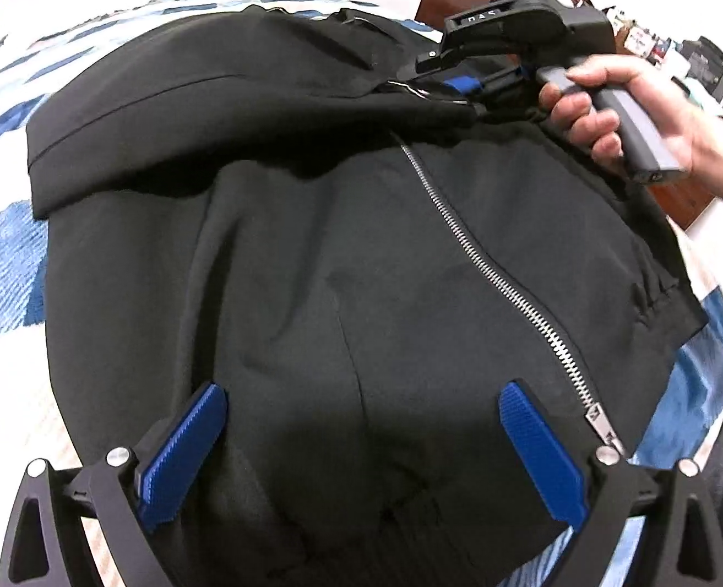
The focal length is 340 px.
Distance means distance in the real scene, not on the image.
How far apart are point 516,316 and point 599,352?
0.156ft

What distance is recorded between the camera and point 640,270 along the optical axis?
16.6cm

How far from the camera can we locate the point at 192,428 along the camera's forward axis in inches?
3.24

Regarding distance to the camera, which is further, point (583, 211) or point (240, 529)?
point (583, 211)

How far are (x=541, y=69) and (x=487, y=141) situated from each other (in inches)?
3.25

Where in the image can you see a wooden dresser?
[454,0]

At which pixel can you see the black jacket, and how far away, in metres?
(343, 248), 0.150 metres

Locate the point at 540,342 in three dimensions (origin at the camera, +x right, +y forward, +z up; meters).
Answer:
(0.083, 0.140, -0.023)

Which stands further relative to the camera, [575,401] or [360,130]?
[360,130]

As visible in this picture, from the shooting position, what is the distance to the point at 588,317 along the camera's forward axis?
0.466ft

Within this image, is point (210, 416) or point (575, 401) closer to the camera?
point (210, 416)

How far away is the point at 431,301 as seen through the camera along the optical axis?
0.145 m

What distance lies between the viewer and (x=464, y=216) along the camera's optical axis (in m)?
0.197

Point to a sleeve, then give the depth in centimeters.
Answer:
(211,105), 14.7 centimeters

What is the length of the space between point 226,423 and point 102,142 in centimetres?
16.0

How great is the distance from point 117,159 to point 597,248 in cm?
27.9

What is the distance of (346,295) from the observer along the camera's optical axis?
0.134 metres

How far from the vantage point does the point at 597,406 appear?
0.383 feet

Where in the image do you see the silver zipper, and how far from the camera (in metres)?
(498, 281), 0.168 metres

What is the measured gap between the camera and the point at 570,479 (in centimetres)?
6.0

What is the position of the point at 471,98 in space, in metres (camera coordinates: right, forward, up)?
(0.096, 0.248, 0.170)
